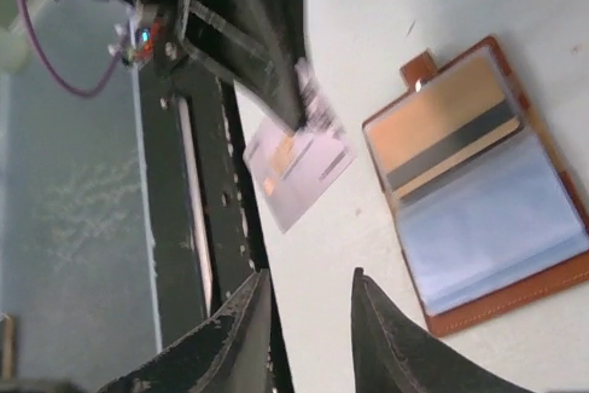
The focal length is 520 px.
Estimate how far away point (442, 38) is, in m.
0.35
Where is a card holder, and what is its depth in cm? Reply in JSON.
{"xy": [571, 256], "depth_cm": 25.6}
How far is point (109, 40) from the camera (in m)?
0.67
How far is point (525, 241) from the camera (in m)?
0.27
